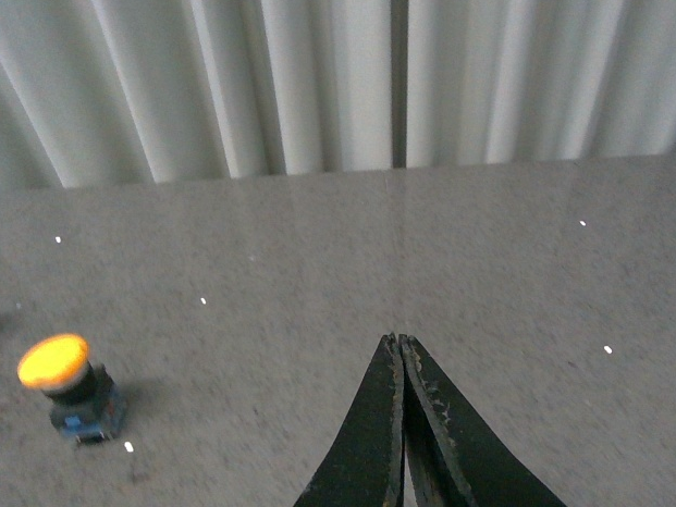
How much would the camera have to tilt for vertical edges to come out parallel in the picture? about 37°
